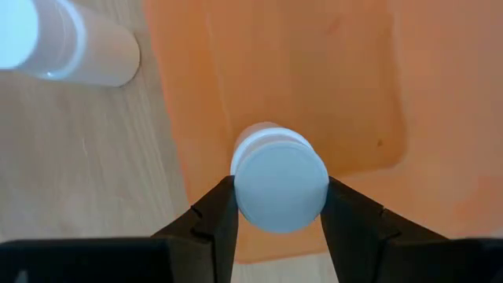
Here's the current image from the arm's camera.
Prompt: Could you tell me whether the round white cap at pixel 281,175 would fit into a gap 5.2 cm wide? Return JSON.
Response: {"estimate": true}

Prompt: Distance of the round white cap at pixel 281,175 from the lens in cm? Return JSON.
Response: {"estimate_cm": 9.2}

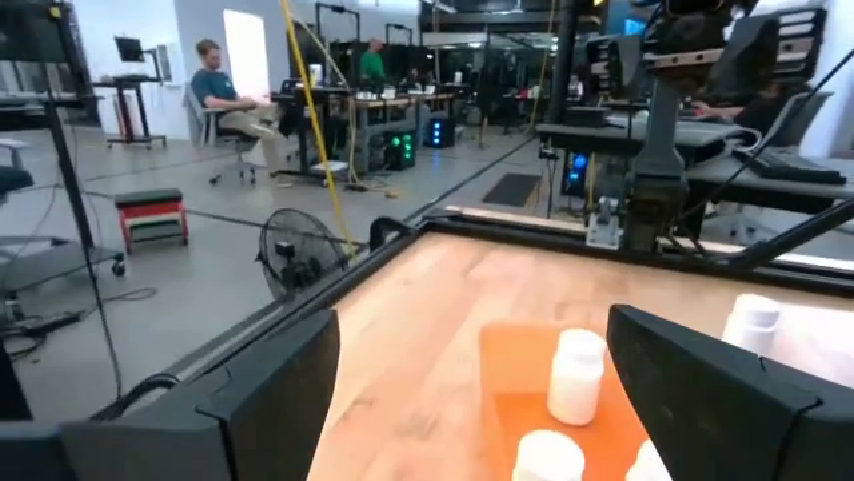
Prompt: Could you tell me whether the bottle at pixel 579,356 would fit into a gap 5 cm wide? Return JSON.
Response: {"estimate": true}

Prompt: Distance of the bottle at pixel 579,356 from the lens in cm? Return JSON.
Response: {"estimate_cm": 33.9}

